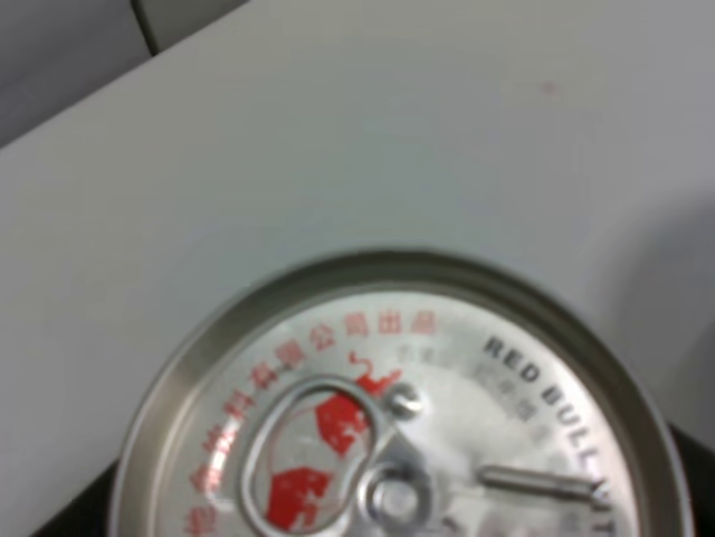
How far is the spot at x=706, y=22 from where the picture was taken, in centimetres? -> It's about 23.7 cm away.
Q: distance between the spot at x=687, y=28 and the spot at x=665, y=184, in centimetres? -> About 7.0 cm apart.
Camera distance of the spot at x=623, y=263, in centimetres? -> About 18.9 cm from the camera.
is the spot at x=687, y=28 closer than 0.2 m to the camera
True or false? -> False
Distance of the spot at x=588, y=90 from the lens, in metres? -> It's 0.222 m away.
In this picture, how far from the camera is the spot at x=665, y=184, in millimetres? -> It's 202 mm away.
